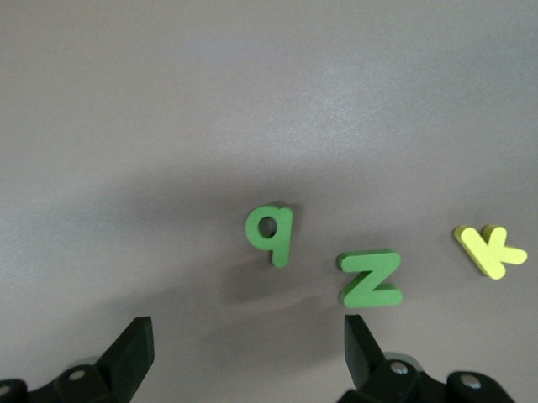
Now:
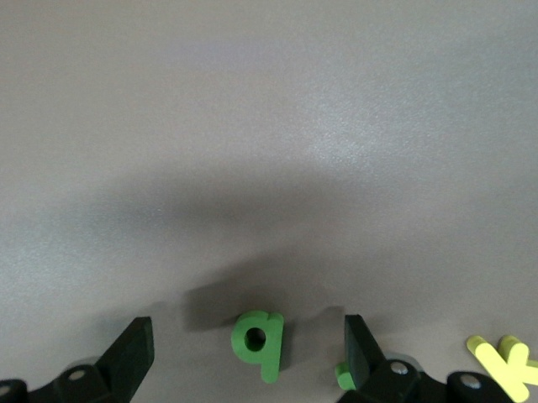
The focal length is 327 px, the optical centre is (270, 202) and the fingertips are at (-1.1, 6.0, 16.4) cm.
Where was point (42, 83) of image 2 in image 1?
out of view
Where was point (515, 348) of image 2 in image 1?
[495, 231]
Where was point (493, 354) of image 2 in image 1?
[475, 236]
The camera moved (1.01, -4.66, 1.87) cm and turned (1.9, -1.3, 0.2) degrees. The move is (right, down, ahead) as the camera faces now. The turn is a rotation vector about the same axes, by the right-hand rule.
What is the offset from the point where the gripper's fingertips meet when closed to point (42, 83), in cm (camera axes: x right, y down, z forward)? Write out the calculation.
Match in image 1: out of view, so can't triangulate
Depth by eye ≈ 15.6 cm
Right of the camera ≈ -11.1 cm
Down from the camera ≈ -5.8 cm
From the fingertips = (right, down, depth) − fingertips = (-11.1, -5.8, 15.6) − (-1.1, 6.0, 16.4) = (-10.0, -11.8, -0.8) cm
Would the fingertips close on that exact spot? no
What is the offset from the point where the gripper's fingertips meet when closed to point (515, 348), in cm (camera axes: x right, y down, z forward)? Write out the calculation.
Match in image 1: (495, 231)
Lens distortion: small
Without the rotation = (495, 231) rotated by (-1.9, 1.3, -0.2) degrees = (507, 242)
Disparity in y = 242 − 348 = -106 px
Pixels from centre = 242 − 202 = 40 px
Depth = (focal length × move down − pixels from centre × move ahead) ÷ disparity = (327 × (-4.66) − 40 × 1.87) ÷ (-106) = (-1523.82 − 74.8) ÷ (-106) = -1598.62 ÷ (-106) = 15.1 cm
Right of the camera ≈ 11.5 cm
Down from the camera ≈ 6.8 cm
From the fingertips = (right, down, depth) − fingertips = (11.5, 6.8, 15.1) − (-1.1, 6.0, 16.4) = (12.6, 0.8, -1.3) cm
Would the fingertips close on that exact spot? no
